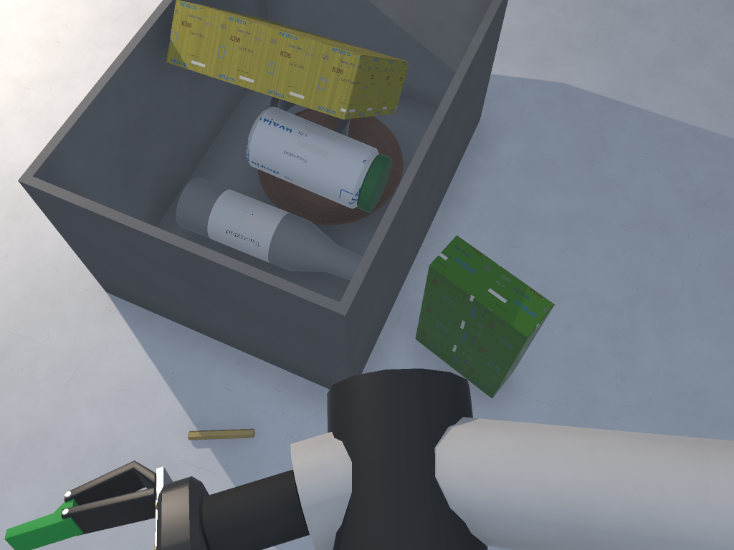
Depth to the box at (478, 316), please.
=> around 23 inches
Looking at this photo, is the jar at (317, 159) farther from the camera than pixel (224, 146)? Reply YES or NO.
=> NO
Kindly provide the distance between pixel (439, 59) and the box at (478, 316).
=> around 14 inches
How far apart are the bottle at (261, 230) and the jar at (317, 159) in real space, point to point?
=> around 4 inches
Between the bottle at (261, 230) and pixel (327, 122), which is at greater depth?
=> pixel (327, 122)
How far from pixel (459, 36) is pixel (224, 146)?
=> around 12 inches
